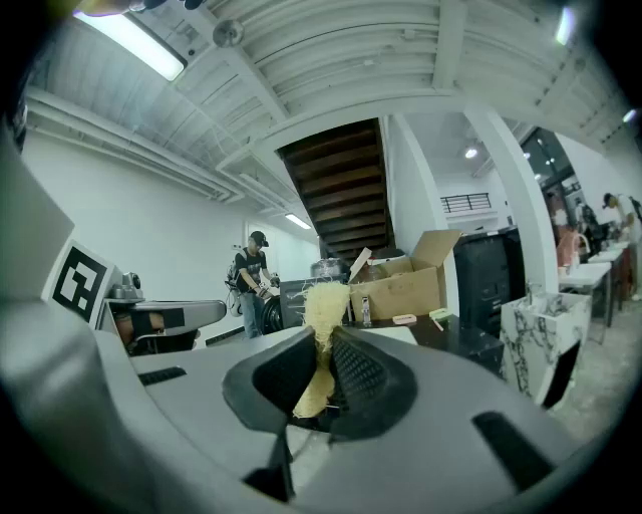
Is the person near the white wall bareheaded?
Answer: No, the person is wearing a dark cap.
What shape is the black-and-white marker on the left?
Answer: The marker is roughly square.
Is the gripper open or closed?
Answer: Mostly closed, gripping something
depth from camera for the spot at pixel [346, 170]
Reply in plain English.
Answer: It's about 194 centimetres away.
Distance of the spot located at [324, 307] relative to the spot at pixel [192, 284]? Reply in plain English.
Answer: Estimated: 241 centimetres.
